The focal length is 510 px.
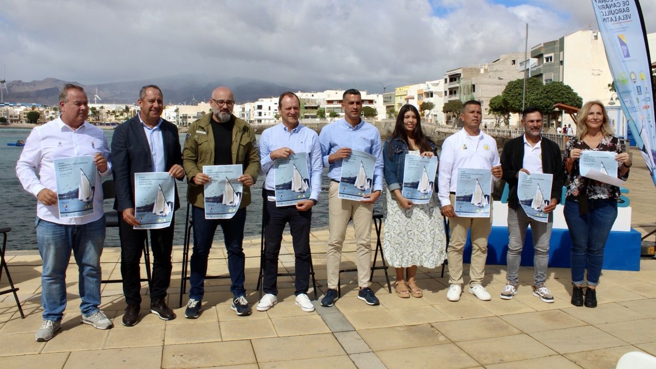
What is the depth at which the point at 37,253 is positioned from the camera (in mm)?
6906

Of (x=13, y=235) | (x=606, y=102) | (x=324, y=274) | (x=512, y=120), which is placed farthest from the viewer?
(x=512, y=120)

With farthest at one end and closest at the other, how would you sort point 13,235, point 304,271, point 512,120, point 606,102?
point 512,120, point 606,102, point 13,235, point 304,271

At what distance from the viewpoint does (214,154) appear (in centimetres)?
439

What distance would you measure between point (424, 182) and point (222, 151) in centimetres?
193

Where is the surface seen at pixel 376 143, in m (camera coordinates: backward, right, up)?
(-4.90, 0.47, 0.40)

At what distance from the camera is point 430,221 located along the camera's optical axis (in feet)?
16.4

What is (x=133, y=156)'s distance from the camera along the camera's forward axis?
4.14m

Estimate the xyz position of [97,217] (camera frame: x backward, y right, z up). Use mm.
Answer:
(-4160, -1894, -268)

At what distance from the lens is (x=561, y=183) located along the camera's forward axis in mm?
5066

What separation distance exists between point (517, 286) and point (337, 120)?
2585 mm

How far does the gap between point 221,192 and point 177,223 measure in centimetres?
1366

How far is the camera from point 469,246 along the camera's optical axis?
6441mm

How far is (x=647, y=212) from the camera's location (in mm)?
10531

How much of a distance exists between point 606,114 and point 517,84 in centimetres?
5775

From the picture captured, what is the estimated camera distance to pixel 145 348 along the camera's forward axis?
3.79 m

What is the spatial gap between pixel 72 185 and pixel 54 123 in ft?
1.69

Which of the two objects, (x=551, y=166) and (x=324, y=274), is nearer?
(x=551, y=166)

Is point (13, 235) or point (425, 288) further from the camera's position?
point (13, 235)

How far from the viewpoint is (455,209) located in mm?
4914

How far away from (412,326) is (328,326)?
0.72 m

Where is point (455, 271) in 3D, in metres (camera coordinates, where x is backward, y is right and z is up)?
(-5.09, 1.28, -0.88)

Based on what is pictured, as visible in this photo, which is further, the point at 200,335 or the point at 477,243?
the point at 477,243
